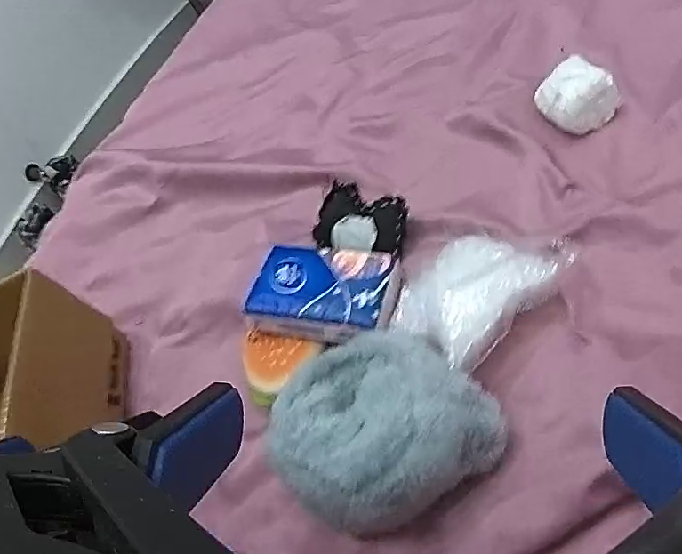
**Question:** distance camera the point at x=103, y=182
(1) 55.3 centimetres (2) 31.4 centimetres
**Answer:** 1

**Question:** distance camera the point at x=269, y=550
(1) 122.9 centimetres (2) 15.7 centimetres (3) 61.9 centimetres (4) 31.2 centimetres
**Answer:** 4

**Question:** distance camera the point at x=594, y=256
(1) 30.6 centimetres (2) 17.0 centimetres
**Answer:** 1

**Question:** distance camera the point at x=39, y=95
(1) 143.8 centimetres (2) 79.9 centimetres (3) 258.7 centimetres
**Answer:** 1

